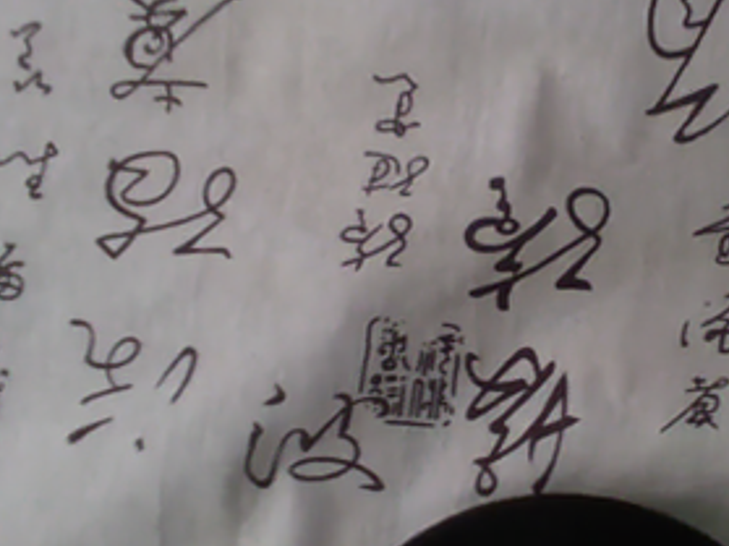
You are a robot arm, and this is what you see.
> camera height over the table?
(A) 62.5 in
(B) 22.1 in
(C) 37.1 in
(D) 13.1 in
(D) 13.1 in
